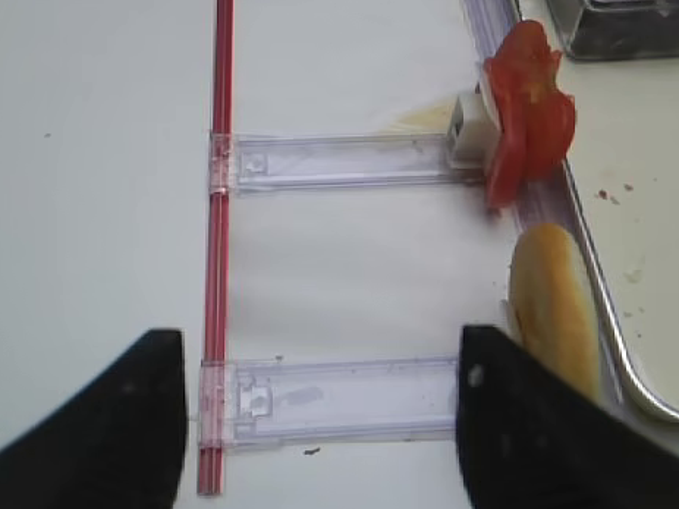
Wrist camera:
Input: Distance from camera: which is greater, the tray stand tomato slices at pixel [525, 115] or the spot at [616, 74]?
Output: That's the spot at [616, 74].
